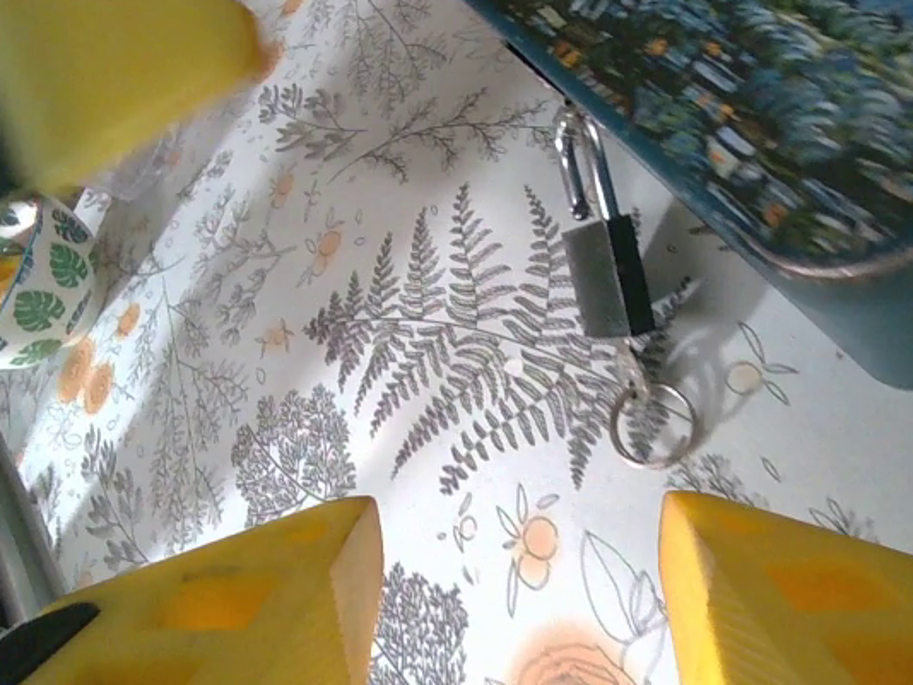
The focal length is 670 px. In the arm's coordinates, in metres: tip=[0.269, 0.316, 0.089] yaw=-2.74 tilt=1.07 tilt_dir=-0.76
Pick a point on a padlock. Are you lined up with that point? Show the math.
Padlock: at (606, 272)
Spot straight below the gripper: (718, 562)
Offset right in the picture ≈ -0.004 m
Offset up in the picture ≈ 0.060 m
Picture right, in the arm's axes = (cos(yaw), sin(yaw)) = (cos(-2.74), sin(-2.74)) = (-0.920, -0.391)
Picture up, in the arm's axes = (-sin(yaw), cos(yaw)) = (0.391, -0.920)
Move = offset right · picture right + offset up · picture up = -0.004 · (-0.920, -0.391) + 0.060 · (0.391, -0.920) = (0.027, -0.054) m
New position = tip + move = (0.269, 0.316) + (0.027, -0.054) = (0.296, 0.262) m
Distance to move = √(0.027² + (-0.054)²) = 0.060 m
Lined up (within 0.02 m)? 0.060 ≥ 0.02, so no
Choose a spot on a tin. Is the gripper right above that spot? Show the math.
Tin: at (782, 87)
Spot straight below the gripper: (718, 562)
Offset right in the picture ≈ 0.048 m
Offset up in the picture ≈ 0.052 m
Picture right, in the arm's axes = (cos(yaw), sin(yaw)) = (cos(-2.74), sin(-2.74)) = (-0.920, -0.391)
Picture up, in the arm's axes = (-sin(yaw), cos(yaw)) = (0.391, -0.920)
Move = offset right · picture right + offset up · picture up = 0.048 · (-0.920, -0.391) + 0.052 · (0.391, -0.920) = (-0.024, -0.067) m
New position = tip + move = (0.269, 0.316) + (-0.024, -0.067) = (0.245, 0.249) m
Distance to move = √((-0.024)² + (-0.067)²) = 0.071 m
Lined up (within 0.02 m)? 0.071 ≥ 0.02, so no
